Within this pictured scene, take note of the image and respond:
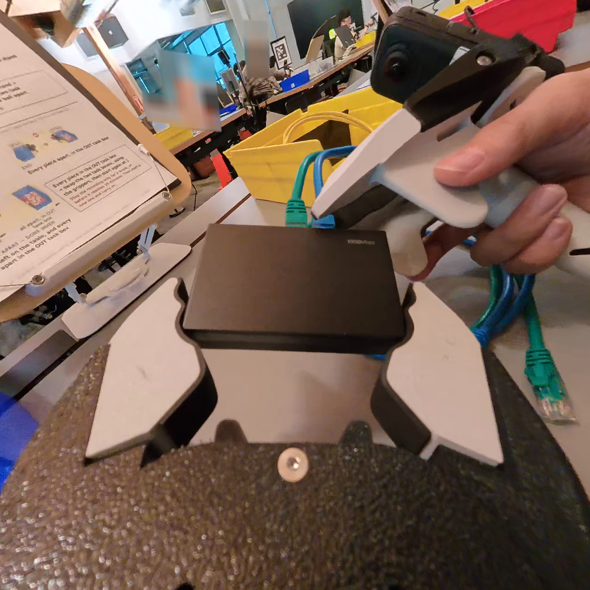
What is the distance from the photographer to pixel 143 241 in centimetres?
47.6

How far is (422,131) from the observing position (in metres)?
0.10

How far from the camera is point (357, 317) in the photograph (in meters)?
0.09

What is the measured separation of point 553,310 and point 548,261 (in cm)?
6.1

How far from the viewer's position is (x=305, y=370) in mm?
199

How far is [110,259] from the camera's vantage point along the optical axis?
98.28 inches

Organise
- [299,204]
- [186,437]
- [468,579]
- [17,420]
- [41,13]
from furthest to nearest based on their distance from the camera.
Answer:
1. [41,13]
2. [17,420]
3. [299,204]
4. [186,437]
5. [468,579]

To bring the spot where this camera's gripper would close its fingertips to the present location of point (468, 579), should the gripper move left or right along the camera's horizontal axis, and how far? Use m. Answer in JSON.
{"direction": "right", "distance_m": 0.026}

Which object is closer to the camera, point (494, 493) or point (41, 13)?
point (494, 493)

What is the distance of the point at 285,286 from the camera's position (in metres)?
0.10

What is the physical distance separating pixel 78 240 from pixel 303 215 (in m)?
0.32

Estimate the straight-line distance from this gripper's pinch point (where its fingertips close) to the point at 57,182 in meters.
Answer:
0.37

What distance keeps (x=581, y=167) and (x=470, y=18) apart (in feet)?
2.05

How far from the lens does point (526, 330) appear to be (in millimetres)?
162

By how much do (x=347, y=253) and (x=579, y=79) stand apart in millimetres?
118

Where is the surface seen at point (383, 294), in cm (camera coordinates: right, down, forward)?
(3.6, 0.0, 10.0)

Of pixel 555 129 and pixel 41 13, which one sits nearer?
pixel 555 129

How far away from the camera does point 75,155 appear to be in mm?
330

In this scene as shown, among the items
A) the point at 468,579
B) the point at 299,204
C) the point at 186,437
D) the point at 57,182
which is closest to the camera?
the point at 468,579

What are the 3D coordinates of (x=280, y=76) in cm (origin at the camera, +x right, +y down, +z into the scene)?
(-18.4, -274.8, 312.1)

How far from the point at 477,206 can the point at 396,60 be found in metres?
0.14

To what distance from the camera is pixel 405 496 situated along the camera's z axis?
0.04 meters

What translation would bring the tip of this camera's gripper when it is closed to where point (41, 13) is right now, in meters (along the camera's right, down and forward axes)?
(-4.749, -5.251, 4.491)

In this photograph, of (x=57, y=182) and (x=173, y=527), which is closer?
(x=173, y=527)

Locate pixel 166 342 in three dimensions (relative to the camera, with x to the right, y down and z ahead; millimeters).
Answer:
(-43, 16, 82)

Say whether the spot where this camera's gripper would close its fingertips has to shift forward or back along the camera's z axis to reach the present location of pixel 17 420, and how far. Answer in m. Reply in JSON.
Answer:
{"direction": "forward", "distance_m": 0.082}

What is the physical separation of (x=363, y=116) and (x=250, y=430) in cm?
51.8
